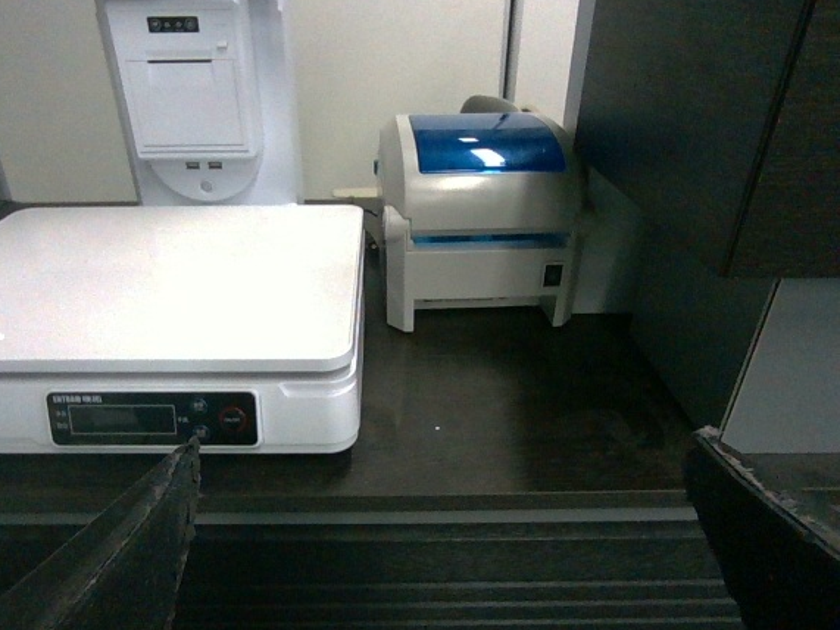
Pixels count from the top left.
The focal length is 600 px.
- What's the left-right separation from the fingertips to the white-and-blue printer? Reply in plain English.
- 0.068m to the right or so.
- Is the white-and-blue printer beyond where the jaws end up after a 1m advance along their pointing direction? Reply YES or NO.
- NO.
